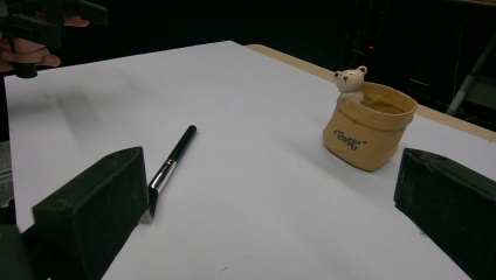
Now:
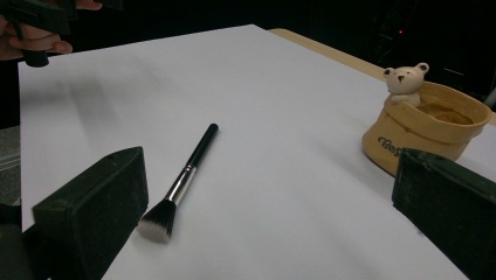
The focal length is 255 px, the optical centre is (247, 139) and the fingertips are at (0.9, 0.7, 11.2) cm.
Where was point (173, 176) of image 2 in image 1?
[155, 169]
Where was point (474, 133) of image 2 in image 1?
[405, 121]
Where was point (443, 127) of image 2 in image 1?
[380, 117]
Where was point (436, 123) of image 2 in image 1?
[375, 113]
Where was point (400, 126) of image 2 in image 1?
[349, 119]
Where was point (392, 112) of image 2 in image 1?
[342, 108]
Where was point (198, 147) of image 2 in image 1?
[177, 145]
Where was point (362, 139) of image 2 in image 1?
[322, 134]
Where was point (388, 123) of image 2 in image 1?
[340, 117]
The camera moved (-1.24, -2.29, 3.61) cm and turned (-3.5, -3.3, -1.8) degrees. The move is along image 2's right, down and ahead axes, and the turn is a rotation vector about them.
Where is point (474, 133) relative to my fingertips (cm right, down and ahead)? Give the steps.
Match in image 1: (405, 121)
Lens distortion: small
Corrected for the turn = (405, 121) rotated by (3.5, 3.3, 1.8) degrees = (428, 110)
Parallax in x = 428 − 474 = -46 px
Pixels from centre = 428 − 247 = 181 px
Depth = (focal length × move right − pixels from centre × move ahead) / parallax = (255 × (-1.24) − 181 × 3.61) / (-46) = (-316.2 − 653.41) / (-46) = -969.61 / (-46) = 21.1 cm
Right of the camera ≈ 19.0 cm
Down from the camera ≈ -0.5 cm
From the fingertips = (right, down, depth) − fingertips = (19.0, -0.5, 21.1) − (0.9, 0.7, 11.2) = (18.1, -1.2, 9.9) cm
Between the fingers? no
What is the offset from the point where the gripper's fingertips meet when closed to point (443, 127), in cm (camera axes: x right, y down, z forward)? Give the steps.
Match in image 1: (380, 117)
Lens distortion: small
Corrected for the turn = (380, 117) rotated by (3.5, 3.3, 1.8) degrees = (401, 105)
Parallax in x = 401 − 443 = -42 px
Pixels from centre = 401 − 247 = 154 px
Depth = (focal length × move right − pixels from centre × move ahead) / parallax = (255 × (-1.24) − 154 × 3.61) / (-42) = (-316.2 − 555.94) / (-42) = -872.14 / (-42) = 20.8 cm
Right of the camera ≈ 16.2 cm
Down from the camera ≈ -1.0 cm
From the fingertips = (right, down, depth) − fingertips = (16.2, -1.0, 20.8) − (0.9, 0.7, 11.2) = (15.3, -1.7, 9.6) cm
Between the fingers? no
